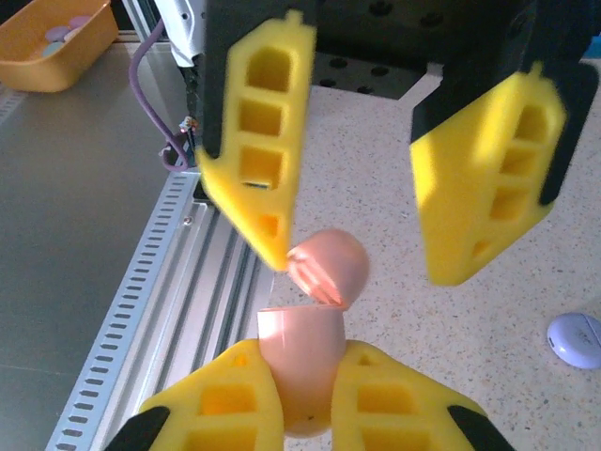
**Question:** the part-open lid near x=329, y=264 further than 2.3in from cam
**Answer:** yes

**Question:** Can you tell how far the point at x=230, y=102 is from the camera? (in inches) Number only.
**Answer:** 3.4

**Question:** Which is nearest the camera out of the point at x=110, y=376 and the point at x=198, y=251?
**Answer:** point at x=110, y=376

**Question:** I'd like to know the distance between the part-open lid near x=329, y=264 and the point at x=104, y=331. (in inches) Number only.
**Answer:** 14.6

